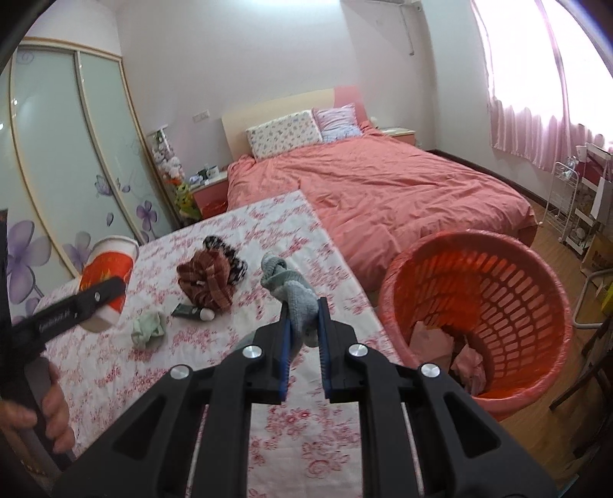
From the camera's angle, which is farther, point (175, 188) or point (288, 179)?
point (175, 188)

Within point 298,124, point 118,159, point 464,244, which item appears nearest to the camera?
point 464,244

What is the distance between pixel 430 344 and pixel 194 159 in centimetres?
256.8

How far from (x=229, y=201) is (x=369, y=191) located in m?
0.991

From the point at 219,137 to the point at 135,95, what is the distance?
116.7 centimetres

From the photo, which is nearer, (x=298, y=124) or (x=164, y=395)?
(x=164, y=395)

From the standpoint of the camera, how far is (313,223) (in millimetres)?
409

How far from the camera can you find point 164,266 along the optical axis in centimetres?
41.5

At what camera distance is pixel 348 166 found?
1.455 m

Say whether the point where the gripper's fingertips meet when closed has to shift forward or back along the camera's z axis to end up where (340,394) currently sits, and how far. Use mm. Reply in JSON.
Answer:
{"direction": "back", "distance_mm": 67}

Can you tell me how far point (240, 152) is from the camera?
2.171 metres

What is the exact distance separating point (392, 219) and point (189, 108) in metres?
2.281

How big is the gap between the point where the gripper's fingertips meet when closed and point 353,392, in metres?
0.069

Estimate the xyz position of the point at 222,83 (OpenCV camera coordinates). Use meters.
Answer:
(-0.839, -1.683, 1.833)

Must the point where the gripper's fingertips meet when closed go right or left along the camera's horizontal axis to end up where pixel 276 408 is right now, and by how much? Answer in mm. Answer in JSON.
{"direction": "left", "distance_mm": 26}

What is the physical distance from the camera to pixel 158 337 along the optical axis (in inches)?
10.38

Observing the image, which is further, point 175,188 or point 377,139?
point 175,188

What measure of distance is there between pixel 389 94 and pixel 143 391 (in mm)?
3115

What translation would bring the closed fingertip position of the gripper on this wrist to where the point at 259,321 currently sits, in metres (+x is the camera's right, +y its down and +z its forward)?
(-0.053, 0.045, 0.132)

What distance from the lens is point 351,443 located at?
13.5 cm

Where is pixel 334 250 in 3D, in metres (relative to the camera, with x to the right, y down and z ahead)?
(0.042, 0.000, 0.337)

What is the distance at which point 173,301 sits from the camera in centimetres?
31.9

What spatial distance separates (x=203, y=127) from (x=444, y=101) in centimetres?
286.7

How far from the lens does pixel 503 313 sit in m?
0.295

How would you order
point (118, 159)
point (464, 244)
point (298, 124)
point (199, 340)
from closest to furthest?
1. point (199, 340)
2. point (464, 244)
3. point (118, 159)
4. point (298, 124)

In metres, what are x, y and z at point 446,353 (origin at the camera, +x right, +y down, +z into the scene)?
(0.276, 0.201, 0.366)

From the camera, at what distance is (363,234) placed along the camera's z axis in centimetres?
77.3
